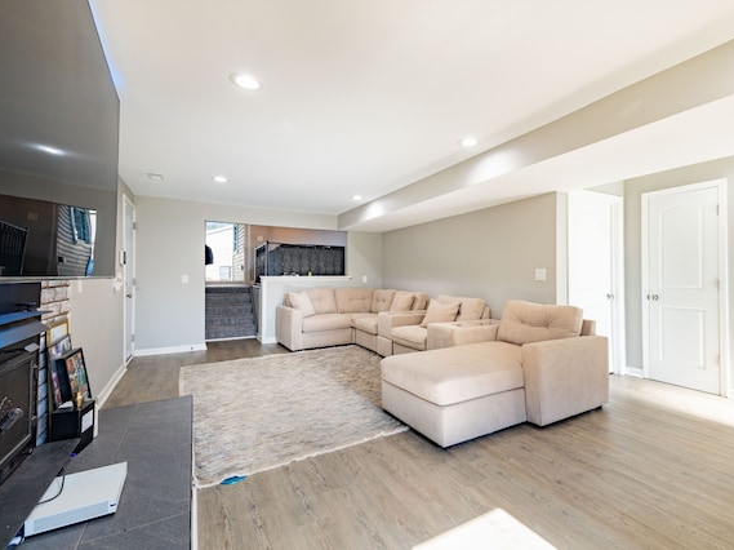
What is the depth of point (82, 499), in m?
1.062
